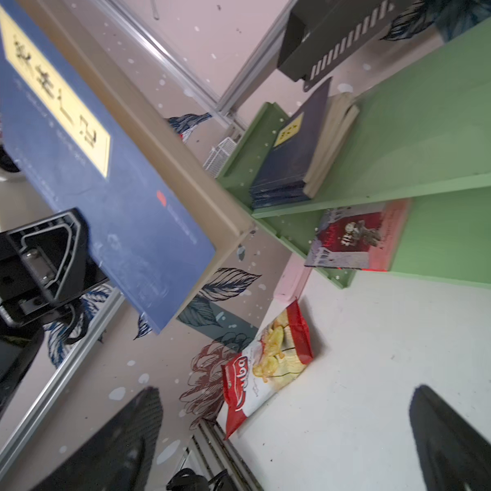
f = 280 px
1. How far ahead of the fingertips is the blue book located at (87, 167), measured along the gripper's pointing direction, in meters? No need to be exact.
0.10
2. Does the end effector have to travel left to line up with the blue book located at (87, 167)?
yes
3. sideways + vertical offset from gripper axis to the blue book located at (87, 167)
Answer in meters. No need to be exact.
left: 0.12, up: 0.05
